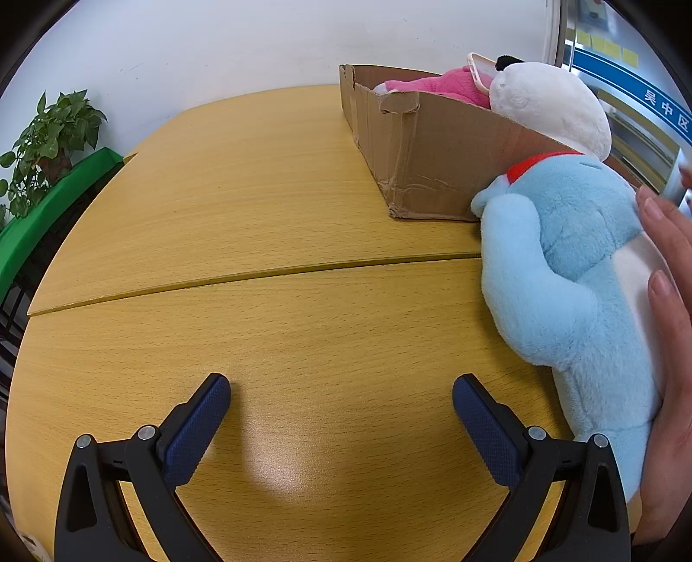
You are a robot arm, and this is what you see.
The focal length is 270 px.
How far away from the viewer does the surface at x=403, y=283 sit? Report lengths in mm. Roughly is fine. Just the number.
157
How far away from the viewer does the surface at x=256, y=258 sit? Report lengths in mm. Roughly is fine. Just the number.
169
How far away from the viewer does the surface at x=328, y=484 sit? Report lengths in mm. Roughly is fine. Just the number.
92
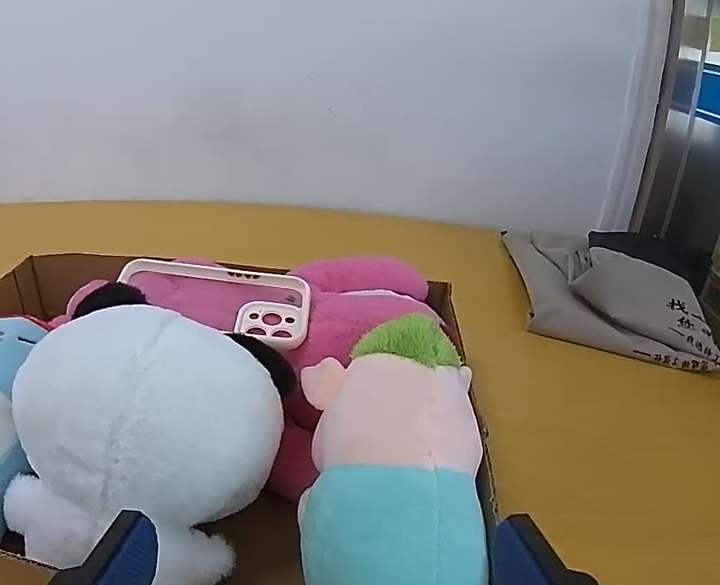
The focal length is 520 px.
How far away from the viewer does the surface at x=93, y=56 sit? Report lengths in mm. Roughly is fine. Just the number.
822
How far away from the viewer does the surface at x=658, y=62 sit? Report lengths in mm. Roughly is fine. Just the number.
838
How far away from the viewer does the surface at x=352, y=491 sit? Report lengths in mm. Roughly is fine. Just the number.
247
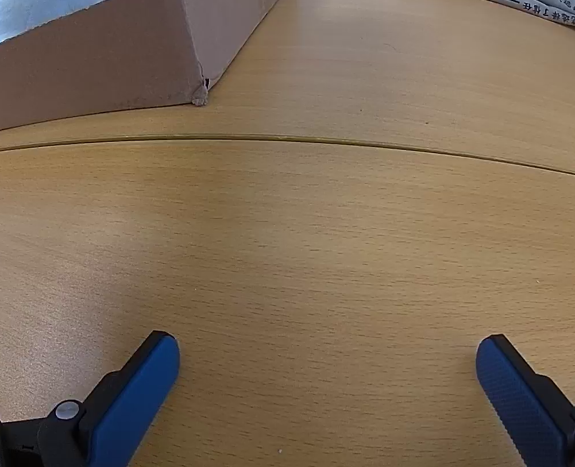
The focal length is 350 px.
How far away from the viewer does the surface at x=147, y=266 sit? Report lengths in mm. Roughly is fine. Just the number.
142
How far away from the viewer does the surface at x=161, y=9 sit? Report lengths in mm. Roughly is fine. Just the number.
153
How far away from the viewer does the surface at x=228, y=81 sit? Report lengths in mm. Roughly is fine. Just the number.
223
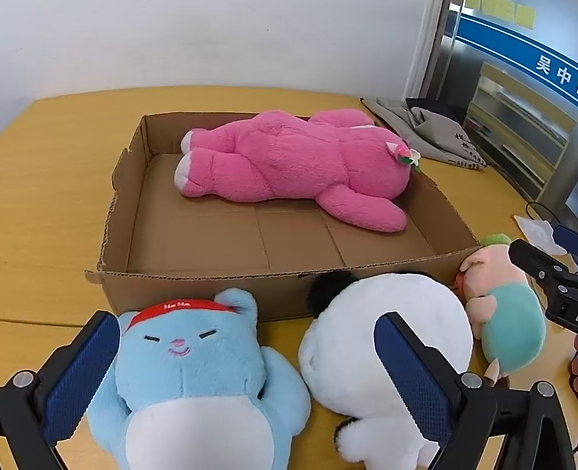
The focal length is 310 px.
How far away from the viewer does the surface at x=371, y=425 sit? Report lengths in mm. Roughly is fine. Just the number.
206
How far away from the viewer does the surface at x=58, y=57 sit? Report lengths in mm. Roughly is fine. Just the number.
617
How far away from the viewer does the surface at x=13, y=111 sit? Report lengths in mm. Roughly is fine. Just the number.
659
